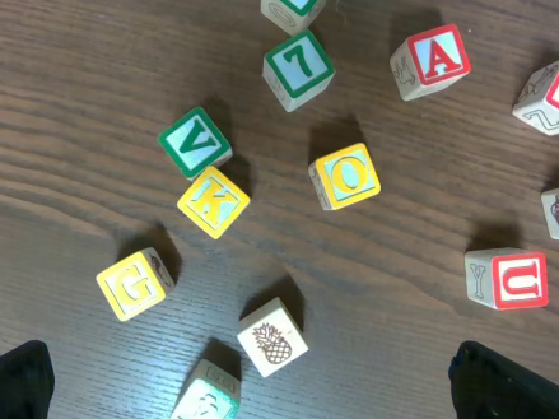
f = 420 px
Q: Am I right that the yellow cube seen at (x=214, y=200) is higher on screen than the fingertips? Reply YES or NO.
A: YES.
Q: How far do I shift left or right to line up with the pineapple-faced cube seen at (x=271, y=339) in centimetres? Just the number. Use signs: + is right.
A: 1.4
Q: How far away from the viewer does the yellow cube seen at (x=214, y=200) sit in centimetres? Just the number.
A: 22.8
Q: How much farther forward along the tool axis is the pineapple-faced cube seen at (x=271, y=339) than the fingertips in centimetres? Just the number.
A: 10.5
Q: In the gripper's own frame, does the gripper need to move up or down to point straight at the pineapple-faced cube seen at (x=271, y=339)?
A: down
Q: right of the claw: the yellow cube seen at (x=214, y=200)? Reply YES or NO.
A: NO.
